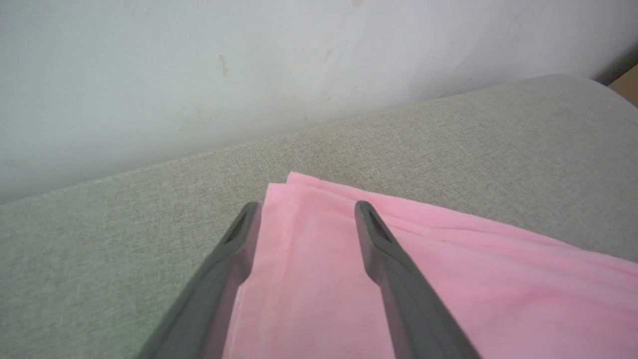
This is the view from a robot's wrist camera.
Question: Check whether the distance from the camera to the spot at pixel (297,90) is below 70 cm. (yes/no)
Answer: yes

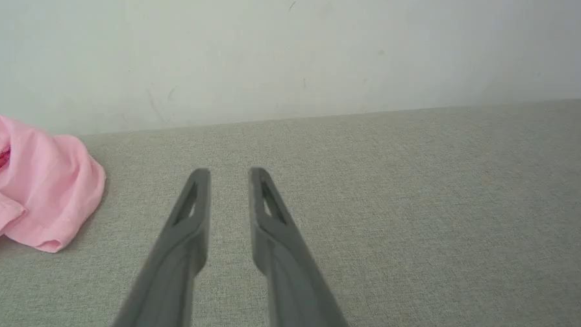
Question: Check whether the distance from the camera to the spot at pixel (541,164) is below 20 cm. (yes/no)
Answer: no

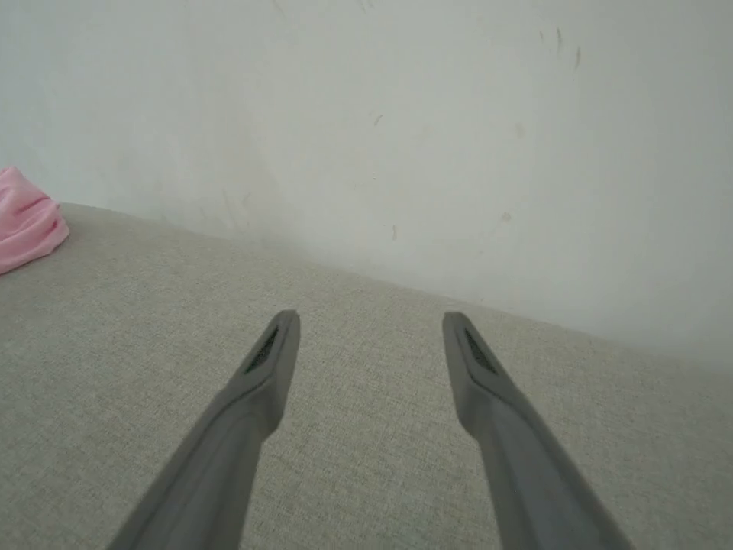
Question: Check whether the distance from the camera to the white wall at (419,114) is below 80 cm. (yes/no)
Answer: yes

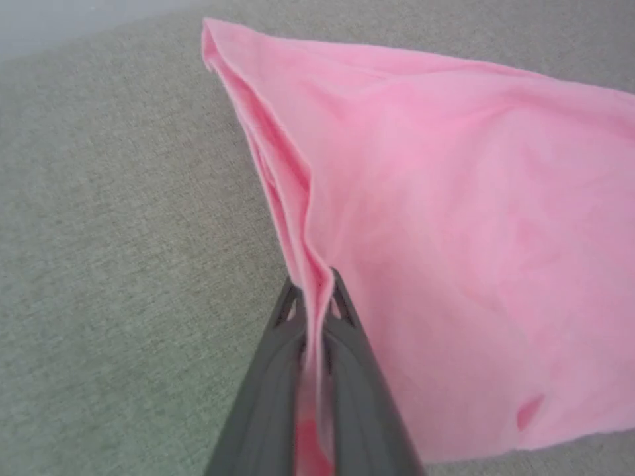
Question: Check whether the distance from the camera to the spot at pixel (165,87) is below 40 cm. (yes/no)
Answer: yes

